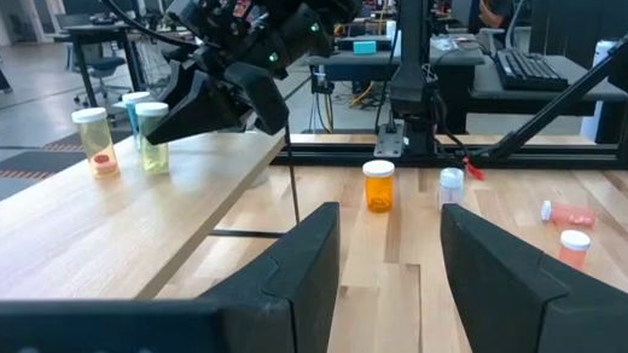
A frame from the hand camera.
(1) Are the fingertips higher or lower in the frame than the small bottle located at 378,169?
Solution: lower
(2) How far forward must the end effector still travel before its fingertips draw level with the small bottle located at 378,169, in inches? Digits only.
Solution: 16.4
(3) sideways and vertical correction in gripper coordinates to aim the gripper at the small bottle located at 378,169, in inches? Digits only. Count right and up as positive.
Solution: (0.8, -6.3)
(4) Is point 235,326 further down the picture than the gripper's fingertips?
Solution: yes
